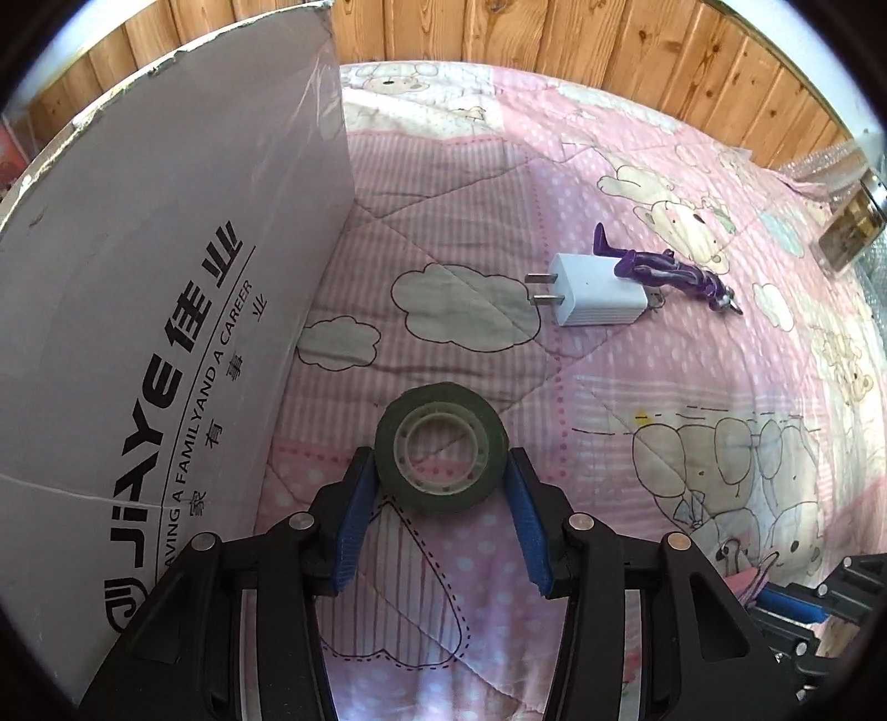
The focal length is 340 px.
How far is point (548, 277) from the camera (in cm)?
15.1
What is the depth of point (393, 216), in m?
0.173
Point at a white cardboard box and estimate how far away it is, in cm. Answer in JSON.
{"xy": [167, 241], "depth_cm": 5.0}
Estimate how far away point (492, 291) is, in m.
0.155
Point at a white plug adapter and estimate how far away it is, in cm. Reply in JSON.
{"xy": [586, 294], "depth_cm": 13.5}
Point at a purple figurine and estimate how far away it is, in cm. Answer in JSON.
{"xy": [651, 269], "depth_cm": 13.5}
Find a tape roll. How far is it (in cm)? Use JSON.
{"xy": [438, 401], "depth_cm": 12.4}
